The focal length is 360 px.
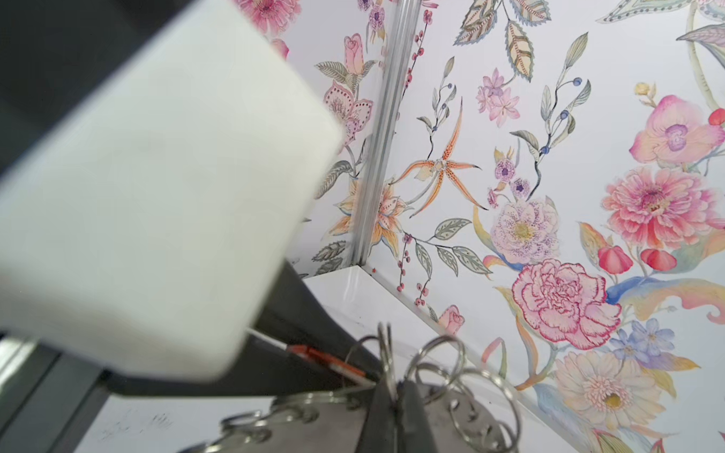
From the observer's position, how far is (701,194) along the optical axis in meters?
0.414

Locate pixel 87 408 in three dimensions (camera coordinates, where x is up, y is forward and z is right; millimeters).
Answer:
(-37, 88, -59)

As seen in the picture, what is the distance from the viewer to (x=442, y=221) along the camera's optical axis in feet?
2.372

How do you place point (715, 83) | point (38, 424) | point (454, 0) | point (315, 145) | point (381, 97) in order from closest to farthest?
point (315, 145)
point (38, 424)
point (715, 83)
point (454, 0)
point (381, 97)

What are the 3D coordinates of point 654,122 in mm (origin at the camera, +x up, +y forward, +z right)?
(131, 439, 392)

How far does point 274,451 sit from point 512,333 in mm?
608

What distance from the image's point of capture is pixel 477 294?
0.678 meters

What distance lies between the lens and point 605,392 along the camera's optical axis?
528 mm

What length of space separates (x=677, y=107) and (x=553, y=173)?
175mm

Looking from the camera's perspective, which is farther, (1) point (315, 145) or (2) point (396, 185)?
(2) point (396, 185)

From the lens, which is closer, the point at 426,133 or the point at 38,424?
the point at 38,424

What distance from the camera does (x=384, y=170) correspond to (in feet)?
2.698

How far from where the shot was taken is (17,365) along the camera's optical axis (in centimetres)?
8.2

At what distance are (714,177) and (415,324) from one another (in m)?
0.502

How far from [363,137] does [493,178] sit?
30.0cm

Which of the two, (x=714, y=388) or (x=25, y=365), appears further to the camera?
(x=714, y=388)

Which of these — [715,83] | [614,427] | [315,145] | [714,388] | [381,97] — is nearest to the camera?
[315,145]

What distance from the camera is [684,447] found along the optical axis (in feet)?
1.524

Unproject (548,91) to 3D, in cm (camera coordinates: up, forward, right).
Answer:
(20.4, 53.7, 29.9)

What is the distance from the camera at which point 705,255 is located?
0.422 m

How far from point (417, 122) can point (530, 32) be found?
0.882 feet

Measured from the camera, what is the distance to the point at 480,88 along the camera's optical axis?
0.624 m

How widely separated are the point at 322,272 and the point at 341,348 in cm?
76.1
